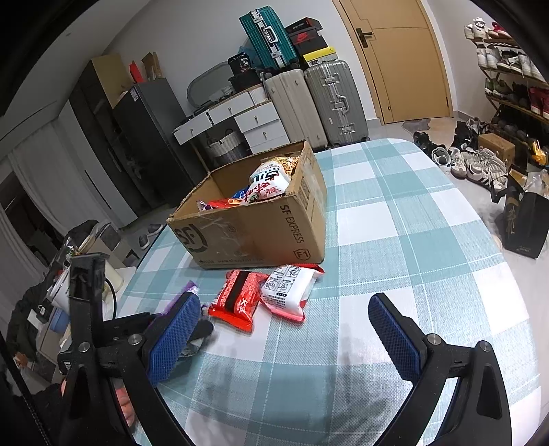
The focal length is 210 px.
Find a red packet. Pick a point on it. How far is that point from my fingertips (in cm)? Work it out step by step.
Where the fingertips would meet: at (285, 295), depth ≈ 12.9 cm
Red packet: at (238, 300), depth ≈ 23.9 cm
Ahead = object depth − fingertip depth = 23.9 − 12.9 = 11.0 cm
Right of the fingertips ≈ -5.5 cm
Down from the fingertips ≈ 3.8 cm
Total distance = √(ahead² + right² + down²) = √(11.0² + (-5.5)² + 3.8²) = 12.9 cm
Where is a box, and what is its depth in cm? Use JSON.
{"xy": [261, 233], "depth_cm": 25.2}
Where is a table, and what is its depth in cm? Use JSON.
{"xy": [395, 240], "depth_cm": 25.2}
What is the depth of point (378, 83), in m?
1.739
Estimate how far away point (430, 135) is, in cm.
157.4
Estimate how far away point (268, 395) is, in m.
0.168
